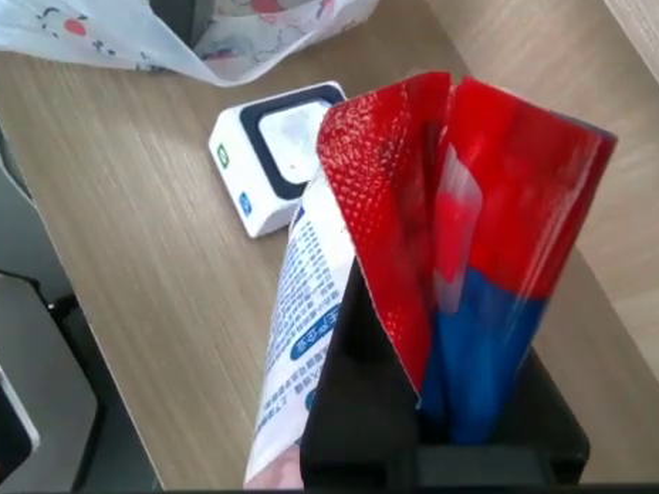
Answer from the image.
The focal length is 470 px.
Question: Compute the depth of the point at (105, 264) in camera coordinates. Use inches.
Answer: Roughly 13.9in.

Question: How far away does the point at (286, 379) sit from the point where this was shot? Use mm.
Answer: Roughly 122mm.

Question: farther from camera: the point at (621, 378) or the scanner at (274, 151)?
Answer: The point at (621, 378).

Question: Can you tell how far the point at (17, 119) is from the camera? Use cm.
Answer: Roughly 36.6cm.

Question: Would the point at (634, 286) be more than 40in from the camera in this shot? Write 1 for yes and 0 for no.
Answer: 0

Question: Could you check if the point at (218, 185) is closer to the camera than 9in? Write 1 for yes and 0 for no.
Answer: 0

